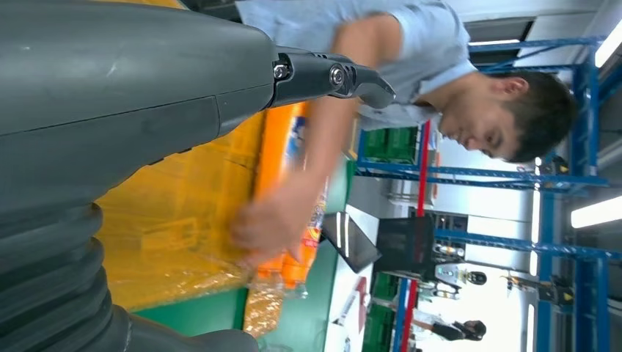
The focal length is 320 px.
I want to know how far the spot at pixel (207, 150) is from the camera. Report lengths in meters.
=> 0.386 m
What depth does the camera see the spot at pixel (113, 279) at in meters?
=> 0.285 m
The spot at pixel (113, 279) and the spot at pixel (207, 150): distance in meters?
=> 0.170 m
